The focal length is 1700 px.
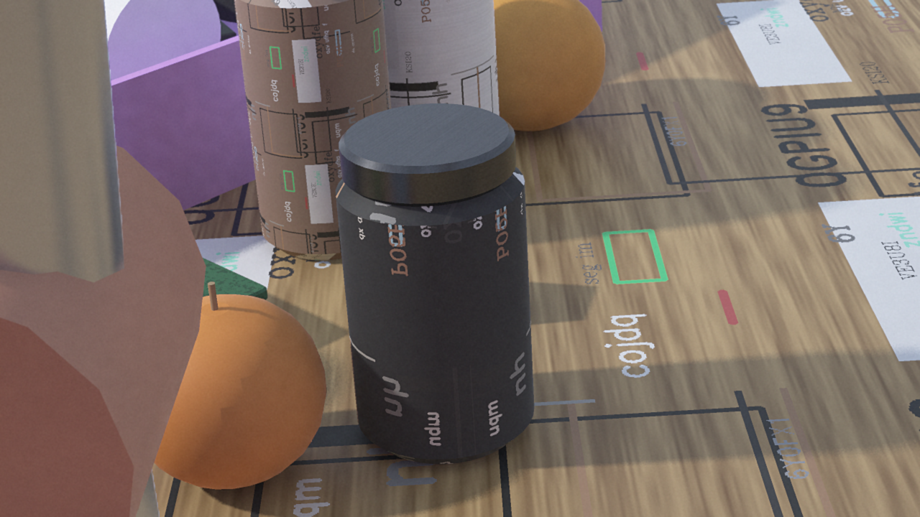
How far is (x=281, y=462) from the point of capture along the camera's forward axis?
0.598 m

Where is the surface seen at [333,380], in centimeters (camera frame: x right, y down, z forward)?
(-5.1, 4.9, 68.1)

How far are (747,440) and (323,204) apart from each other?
235 mm

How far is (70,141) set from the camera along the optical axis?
0.398 metres

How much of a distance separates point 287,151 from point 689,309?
0.624 feet

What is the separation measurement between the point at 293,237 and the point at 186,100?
0.101 metres

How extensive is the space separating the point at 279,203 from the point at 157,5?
0.167 meters

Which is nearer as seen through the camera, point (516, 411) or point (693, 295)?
point (516, 411)

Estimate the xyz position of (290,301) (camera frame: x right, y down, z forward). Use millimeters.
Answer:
(-75, 19, 746)

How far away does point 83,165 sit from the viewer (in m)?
0.404

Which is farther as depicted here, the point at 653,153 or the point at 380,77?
the point at 653,153

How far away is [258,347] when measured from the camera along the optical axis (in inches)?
23.04

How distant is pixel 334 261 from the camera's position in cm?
77.9

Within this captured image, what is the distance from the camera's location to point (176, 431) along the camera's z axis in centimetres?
58.1

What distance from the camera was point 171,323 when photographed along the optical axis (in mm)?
450

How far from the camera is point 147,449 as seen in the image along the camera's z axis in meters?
0.421

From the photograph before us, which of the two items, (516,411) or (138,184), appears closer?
(138,184)
